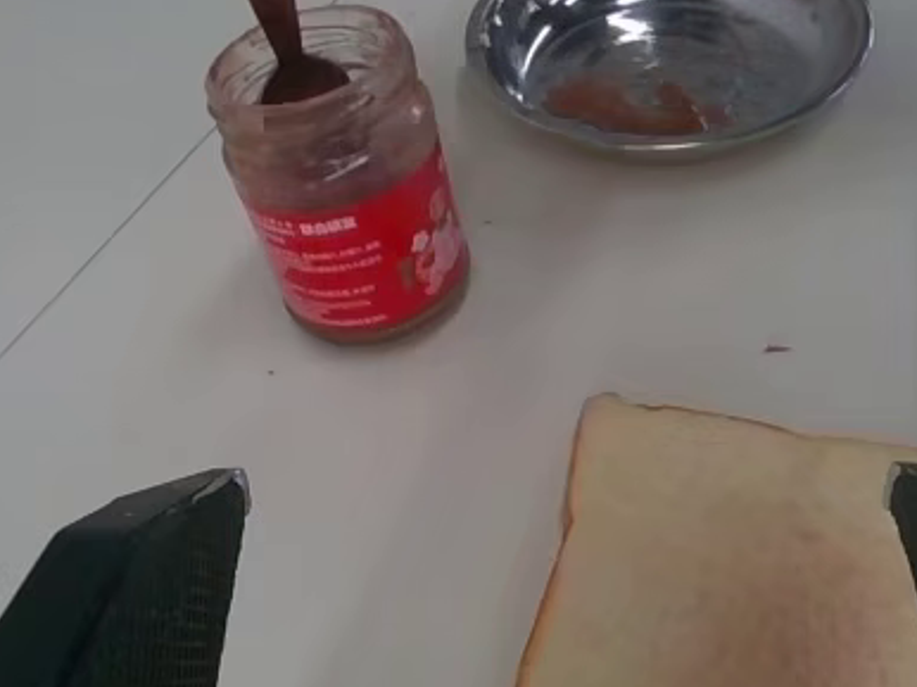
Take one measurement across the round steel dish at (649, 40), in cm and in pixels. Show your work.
True span ≈ 13.7 cm
Edges: (466, 40), (870, 40)
Span in pixels = 870 - 466 = 404 px
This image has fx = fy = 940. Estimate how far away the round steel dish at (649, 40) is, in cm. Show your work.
Distance from the camera = focal length * true span / span in pixels = 940 * 13.7 / 404 = 31.9 cm
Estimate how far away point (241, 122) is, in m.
0.22
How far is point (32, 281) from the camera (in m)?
0.30
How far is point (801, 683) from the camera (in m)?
0.18
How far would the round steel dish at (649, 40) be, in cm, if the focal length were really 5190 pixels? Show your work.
Distance from the camera = focal length * true span / span in pixels = 5190 * 13.7 / 404 = 176.0 cm
